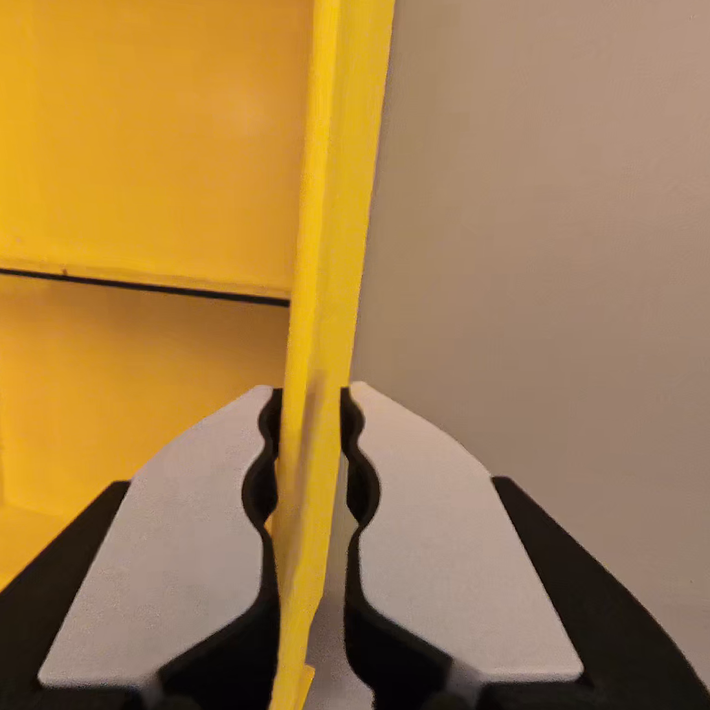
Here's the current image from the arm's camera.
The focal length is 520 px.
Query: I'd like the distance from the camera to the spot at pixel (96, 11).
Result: Approximately 21.9 cm
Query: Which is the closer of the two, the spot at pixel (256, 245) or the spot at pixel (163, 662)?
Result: The spot at pixel (163, 662)
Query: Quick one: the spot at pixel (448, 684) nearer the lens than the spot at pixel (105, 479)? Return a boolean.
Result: True
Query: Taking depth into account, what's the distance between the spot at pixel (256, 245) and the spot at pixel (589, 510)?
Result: Approximately 16.4 cm
